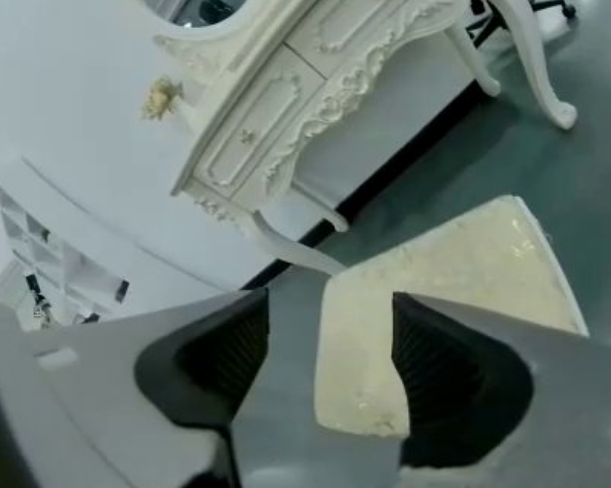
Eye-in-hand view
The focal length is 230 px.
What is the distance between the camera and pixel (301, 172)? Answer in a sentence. Pixel (301, 172) has a depth from the camera of 100.8 centimeters.
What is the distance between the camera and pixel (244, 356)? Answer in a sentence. Pixel (244, 356) has a depth from the camera of 9.0 centimeters.
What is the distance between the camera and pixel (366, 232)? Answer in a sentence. Pixel (366, 232) has a depth from the camera of 106.4 centimeters.
